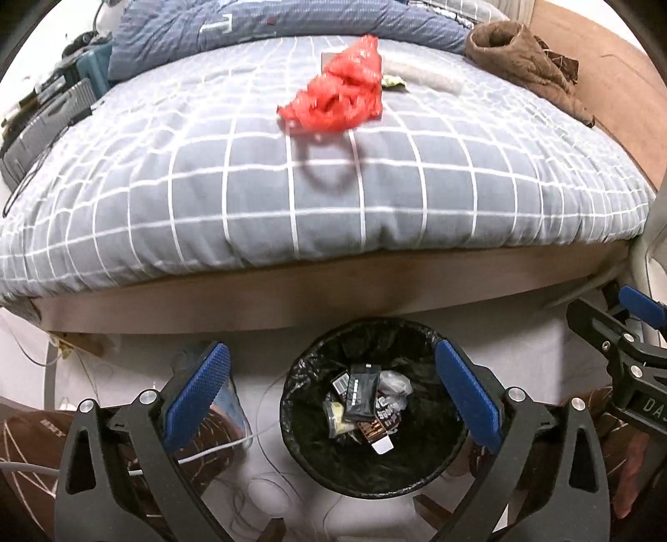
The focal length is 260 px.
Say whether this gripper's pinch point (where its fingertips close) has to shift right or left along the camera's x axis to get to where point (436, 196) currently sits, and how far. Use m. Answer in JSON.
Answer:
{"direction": "right", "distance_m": 0.080}

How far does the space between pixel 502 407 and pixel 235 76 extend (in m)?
0.465

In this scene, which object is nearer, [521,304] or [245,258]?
[245,258]

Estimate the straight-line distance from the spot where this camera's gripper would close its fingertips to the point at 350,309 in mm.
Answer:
219

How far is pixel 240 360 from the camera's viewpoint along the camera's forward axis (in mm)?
596

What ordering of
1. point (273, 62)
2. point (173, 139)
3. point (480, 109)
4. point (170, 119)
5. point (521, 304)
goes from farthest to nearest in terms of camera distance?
point (521, 304), point (273, 62), point (480, 109), point (170, 119), point (173, 139)

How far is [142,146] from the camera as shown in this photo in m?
0.187

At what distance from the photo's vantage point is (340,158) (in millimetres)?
174

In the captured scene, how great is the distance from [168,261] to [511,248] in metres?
0.359

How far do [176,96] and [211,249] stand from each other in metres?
0.299

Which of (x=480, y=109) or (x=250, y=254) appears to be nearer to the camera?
(x=250, y=254)

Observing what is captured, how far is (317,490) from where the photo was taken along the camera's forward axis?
44.4 centimetres

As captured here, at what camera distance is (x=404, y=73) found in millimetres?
279

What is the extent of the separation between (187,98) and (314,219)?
27.8 centimetres

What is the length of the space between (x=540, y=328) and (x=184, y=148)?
0.965 meters

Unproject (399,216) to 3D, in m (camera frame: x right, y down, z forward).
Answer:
(0.050, -0.042, 0.181)

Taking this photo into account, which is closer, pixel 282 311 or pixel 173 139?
pixel 173 139

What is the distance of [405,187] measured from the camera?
0.578 ft

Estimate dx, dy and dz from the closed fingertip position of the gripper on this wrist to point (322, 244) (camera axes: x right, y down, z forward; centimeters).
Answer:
(-0.6, -5.6, 5.5)

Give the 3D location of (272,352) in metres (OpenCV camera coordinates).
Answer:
(-0.149, 0.197, 0.611)

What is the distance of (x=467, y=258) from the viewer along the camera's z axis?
25.7 cm

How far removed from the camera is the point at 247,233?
0.173m

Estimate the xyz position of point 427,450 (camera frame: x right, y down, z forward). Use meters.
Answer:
(0.155, 0.285, 0.322)

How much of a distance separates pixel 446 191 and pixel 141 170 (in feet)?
0.844

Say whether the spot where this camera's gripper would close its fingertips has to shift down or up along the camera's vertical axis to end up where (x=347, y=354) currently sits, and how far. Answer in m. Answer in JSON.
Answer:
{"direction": "down", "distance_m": 0.103}

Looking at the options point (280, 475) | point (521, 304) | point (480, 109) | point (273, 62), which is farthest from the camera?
point (521, 304)

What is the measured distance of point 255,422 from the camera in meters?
0.523
